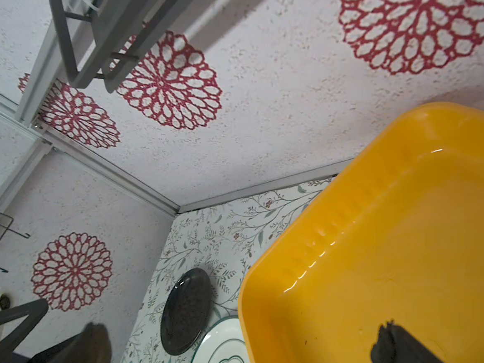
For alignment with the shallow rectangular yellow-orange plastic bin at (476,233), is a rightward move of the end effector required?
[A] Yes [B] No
[A] Yes
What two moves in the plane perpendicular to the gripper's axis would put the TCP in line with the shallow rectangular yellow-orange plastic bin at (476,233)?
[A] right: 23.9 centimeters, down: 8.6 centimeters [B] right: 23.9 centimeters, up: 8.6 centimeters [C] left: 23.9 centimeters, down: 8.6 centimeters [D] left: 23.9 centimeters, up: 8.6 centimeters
[A] right: 23.9 centimeters, down: 8.6 centimeters
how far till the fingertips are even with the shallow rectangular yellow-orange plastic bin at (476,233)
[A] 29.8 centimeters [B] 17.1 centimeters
[B] 17.1 centimeters
